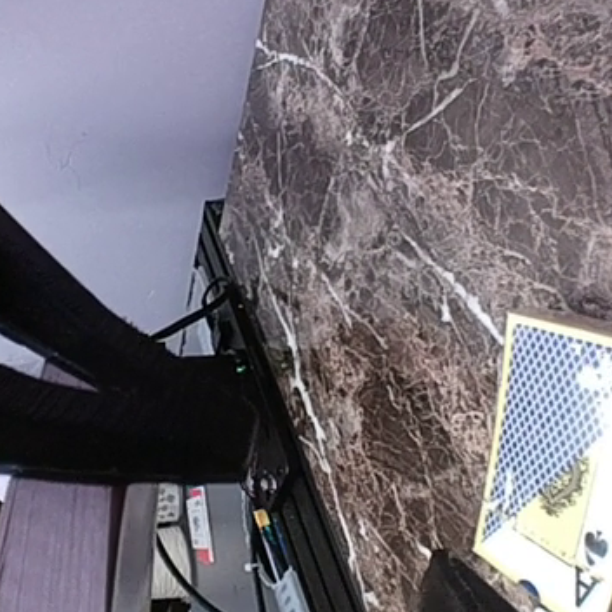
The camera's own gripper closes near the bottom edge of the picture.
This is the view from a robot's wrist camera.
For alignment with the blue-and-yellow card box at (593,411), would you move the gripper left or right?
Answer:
right
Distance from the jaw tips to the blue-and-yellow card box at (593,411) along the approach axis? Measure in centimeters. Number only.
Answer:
5
